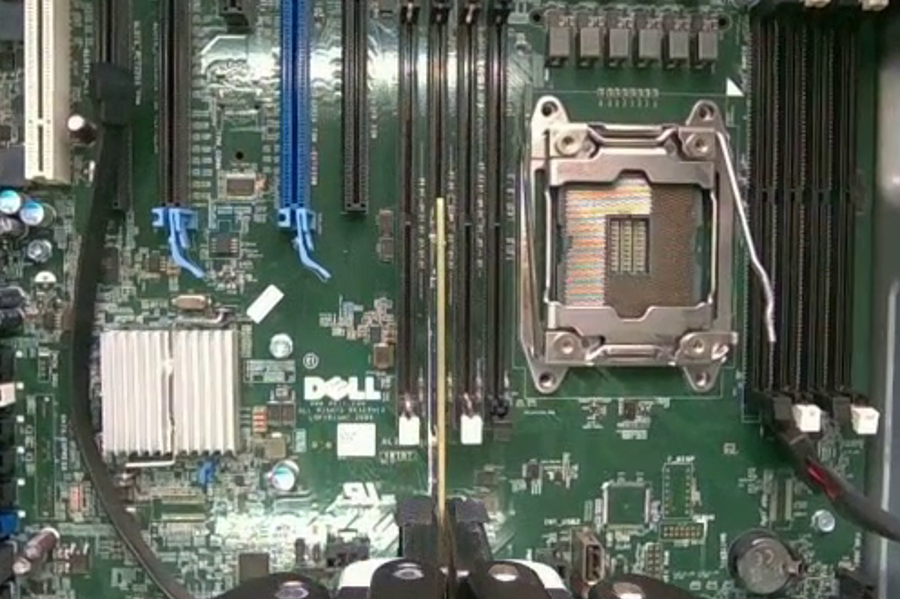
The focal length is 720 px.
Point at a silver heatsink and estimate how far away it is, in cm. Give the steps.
Pixel: (167, 380)
Edge pixels: (102, 392), (236, 392)
Size in pixels = 236 − 102 = 134 px
True size ≈ 4.5 cm
Depth = focal length × true size / size in pixels = 720 × 4.5 / 134 = 24.2 cm
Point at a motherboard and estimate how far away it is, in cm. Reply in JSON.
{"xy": [494, 202], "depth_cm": 24.8}
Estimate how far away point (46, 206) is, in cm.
24.2
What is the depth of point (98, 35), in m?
0.235
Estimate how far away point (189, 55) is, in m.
0.243
